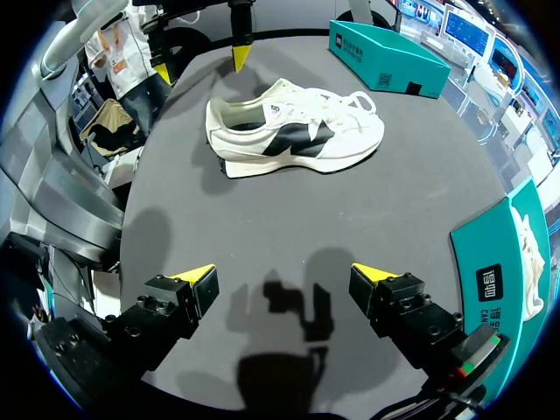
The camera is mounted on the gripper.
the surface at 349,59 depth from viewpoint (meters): 0.436
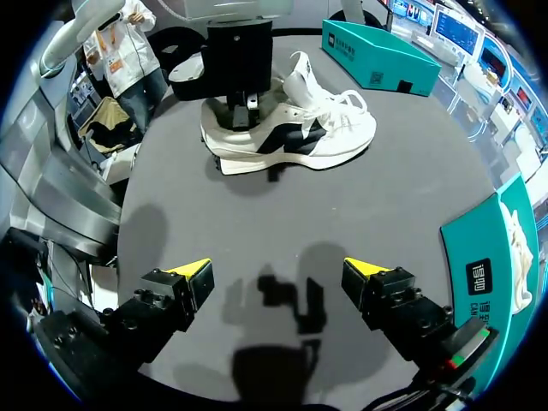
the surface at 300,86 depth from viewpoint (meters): 0.189
